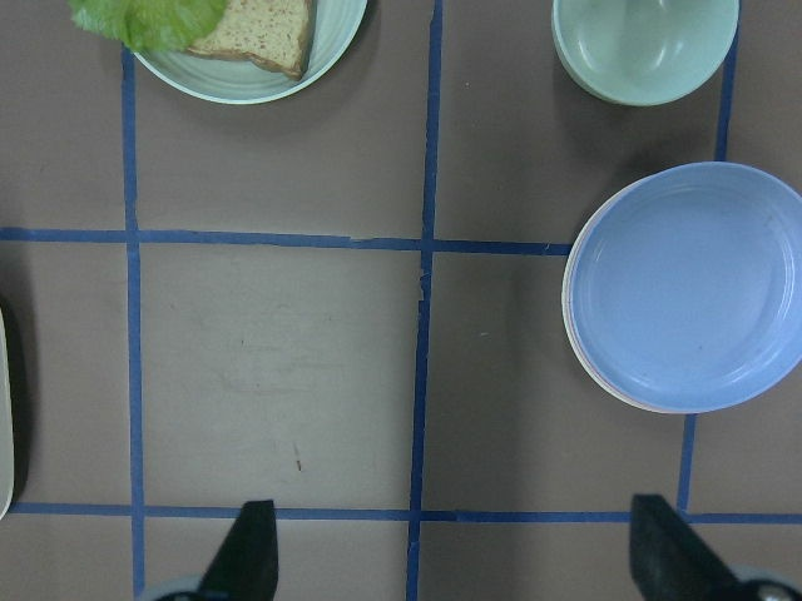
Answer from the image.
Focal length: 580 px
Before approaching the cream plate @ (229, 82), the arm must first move 0.15 m to the left and 0.20 m up.
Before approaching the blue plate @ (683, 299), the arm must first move 0.22 m to the right and 0.02 m up.
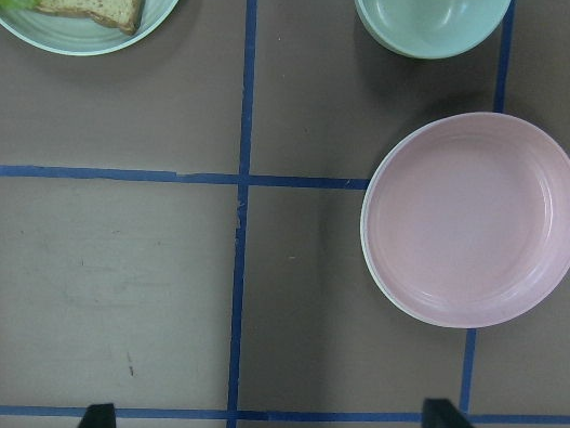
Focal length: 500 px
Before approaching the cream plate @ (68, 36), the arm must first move 0.16 m to the left and 0.20 m up.
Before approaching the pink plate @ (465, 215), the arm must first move 0.22 m to the right and 0.04 m up.
